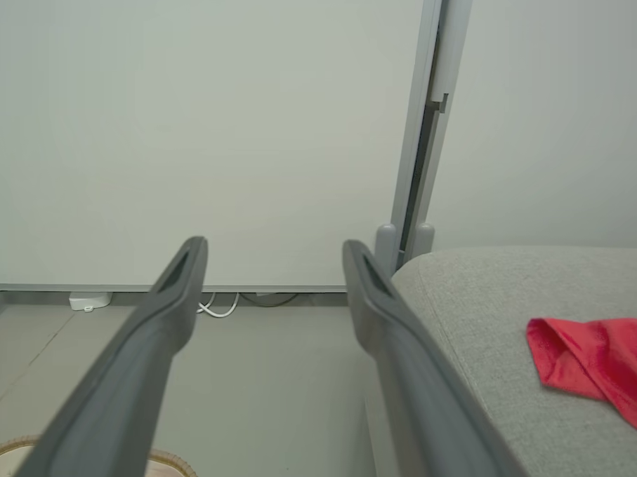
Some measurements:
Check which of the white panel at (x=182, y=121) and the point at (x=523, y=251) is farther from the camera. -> the white panel at (x=182, y=121)
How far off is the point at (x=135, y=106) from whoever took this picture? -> 582 mm
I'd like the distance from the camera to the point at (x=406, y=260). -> 808 mm
